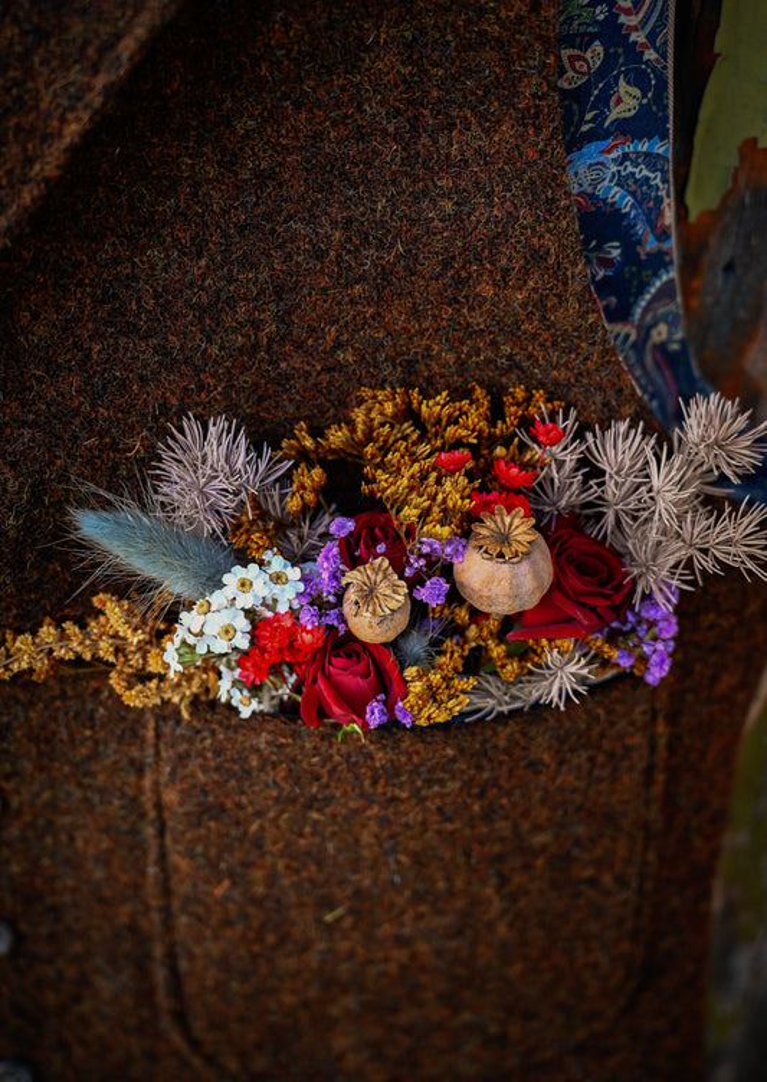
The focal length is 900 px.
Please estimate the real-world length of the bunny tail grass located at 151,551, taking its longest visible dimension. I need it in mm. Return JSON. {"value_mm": 39}
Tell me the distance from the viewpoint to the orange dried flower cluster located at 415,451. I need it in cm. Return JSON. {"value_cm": 22.7}
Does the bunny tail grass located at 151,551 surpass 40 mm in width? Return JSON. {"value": false}
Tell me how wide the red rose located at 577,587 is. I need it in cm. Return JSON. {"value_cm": 2.6}
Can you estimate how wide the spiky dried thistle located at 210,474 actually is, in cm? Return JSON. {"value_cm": 3.3}
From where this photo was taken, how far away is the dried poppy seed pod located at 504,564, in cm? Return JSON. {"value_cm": 21.0}
